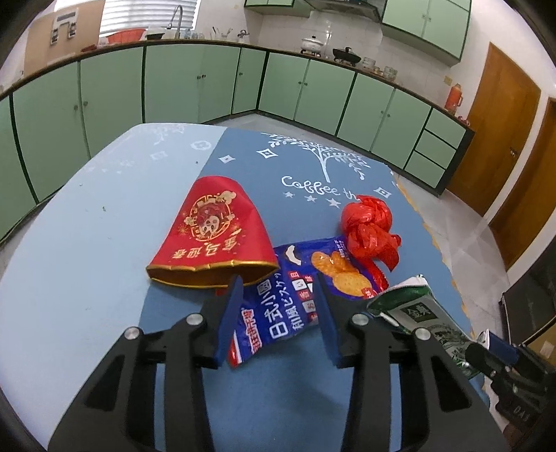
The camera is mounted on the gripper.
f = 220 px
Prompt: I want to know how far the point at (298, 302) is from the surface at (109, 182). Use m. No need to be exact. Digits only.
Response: 0.26

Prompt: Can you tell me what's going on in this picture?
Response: Black robotic grippers are reaching over a table in a kitchen with green cabinets, where a red item with gold decoration, a navy patterned item, a crumpled red item and a green-and-black item can be seen.

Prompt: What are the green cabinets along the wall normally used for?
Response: Storing kitchen items

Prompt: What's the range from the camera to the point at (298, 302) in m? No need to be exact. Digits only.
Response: 0.13

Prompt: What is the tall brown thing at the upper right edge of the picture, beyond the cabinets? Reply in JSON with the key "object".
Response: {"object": "wooden door"}

